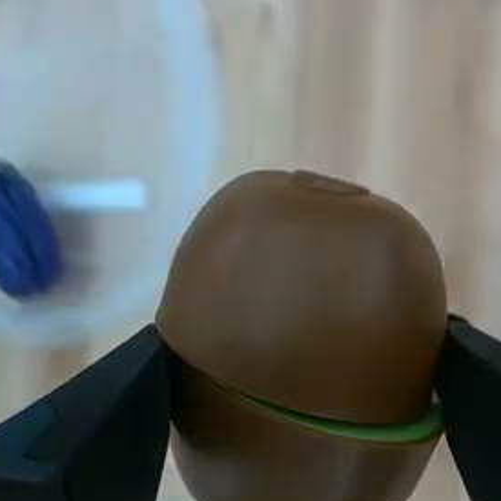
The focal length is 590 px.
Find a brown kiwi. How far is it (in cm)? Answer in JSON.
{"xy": [299, 350], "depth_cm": 8.8}
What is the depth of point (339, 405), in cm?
8.9
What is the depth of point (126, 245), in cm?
27.5
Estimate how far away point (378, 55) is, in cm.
23.7
